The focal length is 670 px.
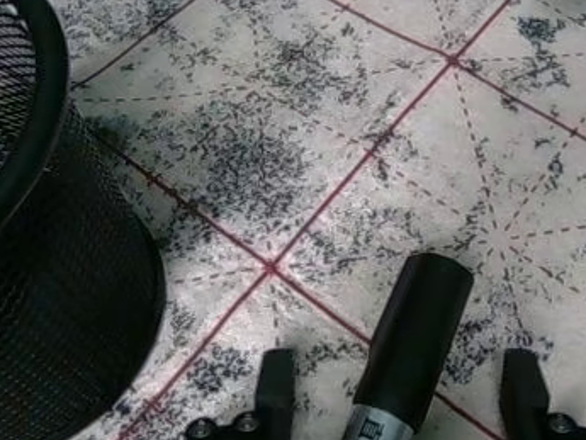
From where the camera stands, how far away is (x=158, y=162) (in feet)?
0.737

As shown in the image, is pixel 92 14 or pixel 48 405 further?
pixel 92 14

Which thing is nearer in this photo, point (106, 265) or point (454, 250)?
point (106, 265)

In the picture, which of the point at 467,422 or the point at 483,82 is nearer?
the point at 467,422

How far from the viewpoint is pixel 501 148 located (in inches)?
8.56

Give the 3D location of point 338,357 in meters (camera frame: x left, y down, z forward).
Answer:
(-0.013, 0.038, 0.191)

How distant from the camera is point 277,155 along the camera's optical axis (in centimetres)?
22.2

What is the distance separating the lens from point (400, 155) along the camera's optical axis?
21.9cm

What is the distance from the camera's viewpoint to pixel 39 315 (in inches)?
5.63

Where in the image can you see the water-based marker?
[406, 325]

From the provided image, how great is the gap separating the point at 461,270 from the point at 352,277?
3.3 cm

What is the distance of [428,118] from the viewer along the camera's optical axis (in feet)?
0.738

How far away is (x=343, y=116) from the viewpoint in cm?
22.8

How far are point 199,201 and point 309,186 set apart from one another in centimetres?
3.5

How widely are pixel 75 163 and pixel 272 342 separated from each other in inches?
3.18

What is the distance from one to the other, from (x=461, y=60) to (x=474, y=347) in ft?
0.348

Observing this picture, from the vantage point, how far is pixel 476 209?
208mm

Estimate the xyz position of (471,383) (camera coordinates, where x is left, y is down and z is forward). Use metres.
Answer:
(-0.050, 0.045, 0.185)
